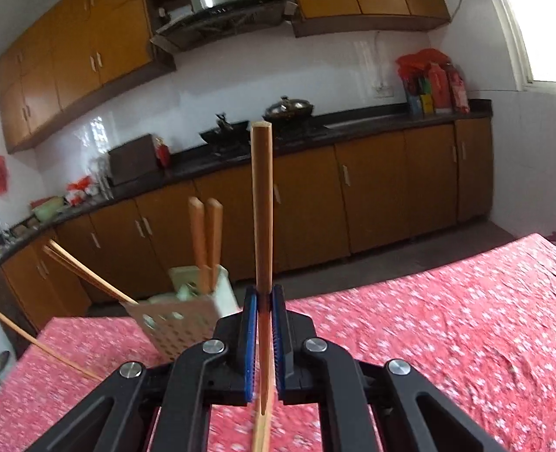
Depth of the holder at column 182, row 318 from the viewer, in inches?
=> 11.0
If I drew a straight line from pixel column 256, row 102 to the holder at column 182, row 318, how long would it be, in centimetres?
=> 172.9
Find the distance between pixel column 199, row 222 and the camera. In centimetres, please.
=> 20.1
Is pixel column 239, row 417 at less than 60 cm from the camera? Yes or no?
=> Yes.
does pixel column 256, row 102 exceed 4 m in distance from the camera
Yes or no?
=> No.
